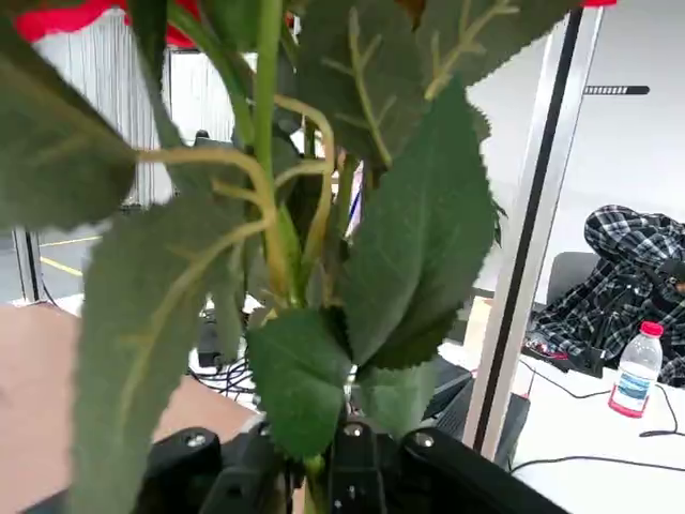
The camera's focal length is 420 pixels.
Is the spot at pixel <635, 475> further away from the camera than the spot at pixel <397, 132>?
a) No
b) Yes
b)
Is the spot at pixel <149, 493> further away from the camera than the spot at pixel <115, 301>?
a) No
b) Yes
b)
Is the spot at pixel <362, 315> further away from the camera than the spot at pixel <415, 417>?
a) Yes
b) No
b)
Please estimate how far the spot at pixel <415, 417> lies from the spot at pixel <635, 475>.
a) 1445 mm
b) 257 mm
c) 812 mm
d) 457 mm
c)
